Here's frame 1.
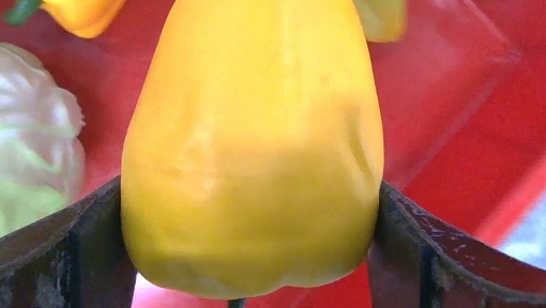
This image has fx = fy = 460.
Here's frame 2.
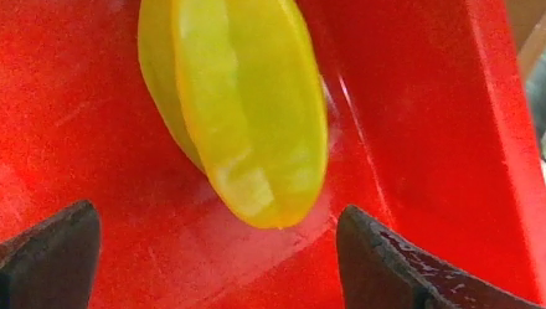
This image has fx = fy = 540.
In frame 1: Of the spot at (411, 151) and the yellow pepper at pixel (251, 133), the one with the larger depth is the spot at (411, 151).
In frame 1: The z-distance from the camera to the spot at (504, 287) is 0.062 m.
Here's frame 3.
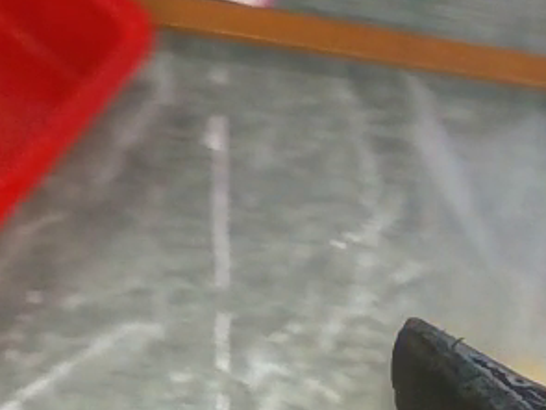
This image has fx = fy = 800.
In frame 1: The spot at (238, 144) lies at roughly 0.102 m from the camera.
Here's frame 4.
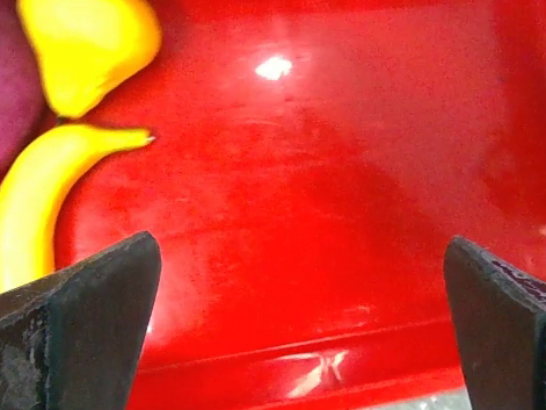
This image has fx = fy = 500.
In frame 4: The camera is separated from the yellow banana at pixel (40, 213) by 0.311 m.
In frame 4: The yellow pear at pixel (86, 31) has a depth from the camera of 0.280 m.
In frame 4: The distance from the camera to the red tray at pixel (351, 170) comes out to 0.351 m.
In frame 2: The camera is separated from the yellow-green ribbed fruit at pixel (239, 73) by 0.147 m.
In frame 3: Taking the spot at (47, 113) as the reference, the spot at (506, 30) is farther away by 0.127 m.
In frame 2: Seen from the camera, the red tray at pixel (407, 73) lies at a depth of 0.188 m.
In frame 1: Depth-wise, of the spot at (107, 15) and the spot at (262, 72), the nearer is the spot at (262, 72).
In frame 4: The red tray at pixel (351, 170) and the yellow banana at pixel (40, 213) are 0.200 m apart.
